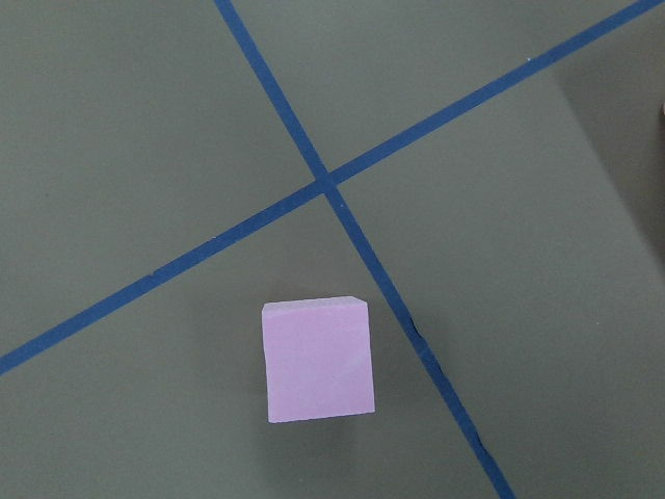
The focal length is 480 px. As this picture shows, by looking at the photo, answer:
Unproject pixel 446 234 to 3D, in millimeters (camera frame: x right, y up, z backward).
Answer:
(81, 12, -343)

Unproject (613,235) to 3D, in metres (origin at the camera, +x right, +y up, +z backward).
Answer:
(0.207, 0.012, -0.355)

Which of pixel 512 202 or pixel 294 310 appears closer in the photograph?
pixel 294 310

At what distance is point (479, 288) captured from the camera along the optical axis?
34.4cm

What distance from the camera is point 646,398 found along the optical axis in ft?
1.166

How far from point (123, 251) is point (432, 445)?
0.822 ft

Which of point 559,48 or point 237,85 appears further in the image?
point 559,48

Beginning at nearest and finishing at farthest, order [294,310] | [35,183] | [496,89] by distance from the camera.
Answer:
[294,310], [35,183], [496,89]

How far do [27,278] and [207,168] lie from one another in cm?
13.6

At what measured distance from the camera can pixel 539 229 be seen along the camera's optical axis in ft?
1.147

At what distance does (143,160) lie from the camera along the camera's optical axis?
0.322 metres

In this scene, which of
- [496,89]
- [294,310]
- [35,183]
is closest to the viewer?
[294,310]

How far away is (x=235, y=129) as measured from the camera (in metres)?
0.329

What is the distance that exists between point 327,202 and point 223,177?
0.238ft

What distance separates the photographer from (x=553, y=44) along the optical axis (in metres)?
0.354

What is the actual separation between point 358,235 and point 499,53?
0.552 feet

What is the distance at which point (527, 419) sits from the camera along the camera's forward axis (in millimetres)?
345

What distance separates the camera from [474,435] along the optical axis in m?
0.342

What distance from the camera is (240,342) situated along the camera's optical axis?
0.327 m

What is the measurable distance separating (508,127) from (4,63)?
34.5cm

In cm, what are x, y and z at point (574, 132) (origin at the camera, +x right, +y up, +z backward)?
(17.8, 8.7, -35.4)

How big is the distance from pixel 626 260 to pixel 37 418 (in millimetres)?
423
